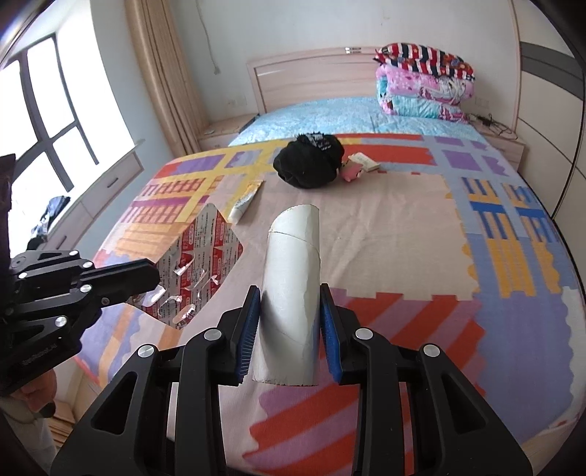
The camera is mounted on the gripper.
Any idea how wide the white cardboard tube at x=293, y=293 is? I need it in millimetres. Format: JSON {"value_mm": 30}
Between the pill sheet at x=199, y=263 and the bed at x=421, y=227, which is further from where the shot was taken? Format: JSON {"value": "bed"}
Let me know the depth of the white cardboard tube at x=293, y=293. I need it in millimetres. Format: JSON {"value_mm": 103}
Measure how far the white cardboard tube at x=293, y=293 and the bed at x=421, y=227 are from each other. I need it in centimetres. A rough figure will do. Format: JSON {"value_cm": 19}
